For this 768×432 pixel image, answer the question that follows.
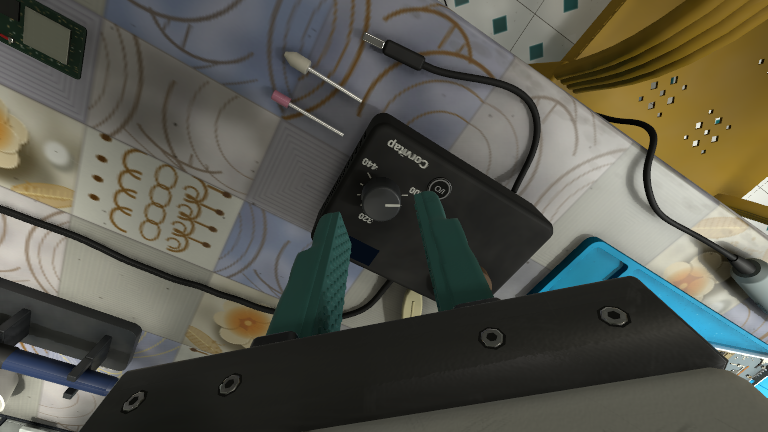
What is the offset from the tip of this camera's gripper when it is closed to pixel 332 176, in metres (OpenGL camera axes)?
(-0.033, 0.028, -0.059)

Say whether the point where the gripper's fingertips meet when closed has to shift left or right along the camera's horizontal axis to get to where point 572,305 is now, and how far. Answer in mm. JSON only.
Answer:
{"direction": "right", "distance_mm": 36}

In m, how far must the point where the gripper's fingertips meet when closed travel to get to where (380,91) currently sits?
0.083

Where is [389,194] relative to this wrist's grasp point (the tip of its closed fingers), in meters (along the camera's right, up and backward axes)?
(0.004, 0.013, -0.013)

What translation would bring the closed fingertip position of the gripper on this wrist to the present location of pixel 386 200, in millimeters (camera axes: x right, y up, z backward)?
(3, 10, -14)

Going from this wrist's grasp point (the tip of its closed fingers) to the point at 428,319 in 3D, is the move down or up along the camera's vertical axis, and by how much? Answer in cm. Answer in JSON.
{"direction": "down", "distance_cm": 1.9}

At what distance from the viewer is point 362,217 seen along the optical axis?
0.610 feet

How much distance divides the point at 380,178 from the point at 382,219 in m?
0.022

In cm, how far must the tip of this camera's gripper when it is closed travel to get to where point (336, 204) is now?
4.0

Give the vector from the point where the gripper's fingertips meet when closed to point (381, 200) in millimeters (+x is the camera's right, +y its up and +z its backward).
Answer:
(0, 10, -14)

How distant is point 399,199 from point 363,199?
0.062ft

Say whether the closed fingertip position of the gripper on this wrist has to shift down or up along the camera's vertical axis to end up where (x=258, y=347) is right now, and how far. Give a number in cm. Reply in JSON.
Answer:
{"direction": "down", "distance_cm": 2.6}

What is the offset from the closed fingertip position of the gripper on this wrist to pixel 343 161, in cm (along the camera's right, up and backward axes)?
(-2.5, 3.8, -5.4)

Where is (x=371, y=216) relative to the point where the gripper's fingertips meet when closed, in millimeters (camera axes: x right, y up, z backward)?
(-5, 2, -19)

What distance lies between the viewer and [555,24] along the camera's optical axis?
794 millimetres

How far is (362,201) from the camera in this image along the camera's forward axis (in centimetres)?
16.8

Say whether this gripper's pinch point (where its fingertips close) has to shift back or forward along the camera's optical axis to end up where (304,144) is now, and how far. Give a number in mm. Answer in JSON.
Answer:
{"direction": "forward", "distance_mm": 49}

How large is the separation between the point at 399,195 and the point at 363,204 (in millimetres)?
20

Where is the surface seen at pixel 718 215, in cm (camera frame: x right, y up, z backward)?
(24.5, 0.0, -23.2)

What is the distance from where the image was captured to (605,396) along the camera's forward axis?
0.043m
